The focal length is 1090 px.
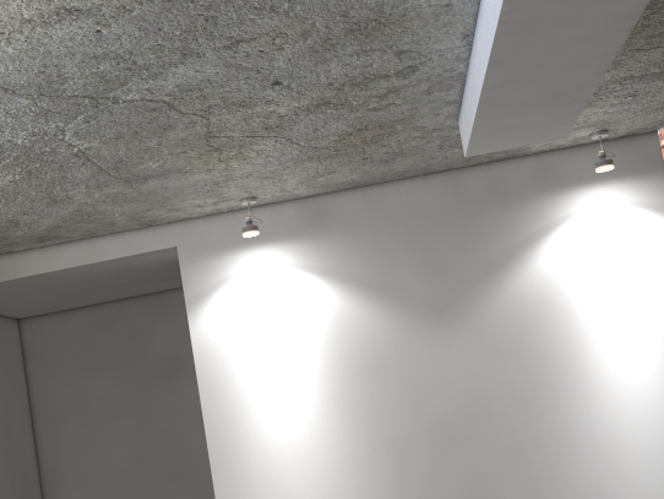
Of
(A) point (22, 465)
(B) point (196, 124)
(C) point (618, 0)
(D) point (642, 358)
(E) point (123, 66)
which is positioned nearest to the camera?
(C) point (618, 0)

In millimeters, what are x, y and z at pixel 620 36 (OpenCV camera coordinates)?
(746, -552, 2978)

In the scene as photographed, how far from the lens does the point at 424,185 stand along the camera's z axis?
4.98 meters

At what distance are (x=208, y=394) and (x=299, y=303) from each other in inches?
23.1

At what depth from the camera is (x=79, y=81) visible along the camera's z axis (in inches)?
115

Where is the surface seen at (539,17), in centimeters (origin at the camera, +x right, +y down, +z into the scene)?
(49, -55, 271)

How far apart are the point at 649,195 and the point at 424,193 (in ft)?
3.15

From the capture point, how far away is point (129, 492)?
623 centimetres

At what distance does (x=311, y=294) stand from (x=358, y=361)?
0.37 metres

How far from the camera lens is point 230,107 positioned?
3.43m

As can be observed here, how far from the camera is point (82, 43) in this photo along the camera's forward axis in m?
2.67

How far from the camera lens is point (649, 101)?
437cm

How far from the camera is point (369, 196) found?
4988 millimetres

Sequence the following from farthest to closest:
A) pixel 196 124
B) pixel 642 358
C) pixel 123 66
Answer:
pixel 642 358
pixel 196 124
pixel 123 66

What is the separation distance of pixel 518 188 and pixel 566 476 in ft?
4.18

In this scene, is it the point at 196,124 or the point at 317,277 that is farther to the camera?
the point at 317,277

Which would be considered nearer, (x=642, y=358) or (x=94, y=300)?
(x=642, y=358)

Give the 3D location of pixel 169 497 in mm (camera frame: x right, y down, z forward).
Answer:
(-941, 1442, 6206)

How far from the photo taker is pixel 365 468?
4.82m

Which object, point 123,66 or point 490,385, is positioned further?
point 490,385

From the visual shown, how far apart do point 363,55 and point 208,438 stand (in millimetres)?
2304

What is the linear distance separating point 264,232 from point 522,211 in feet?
3.77

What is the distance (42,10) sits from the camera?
95.6 inches
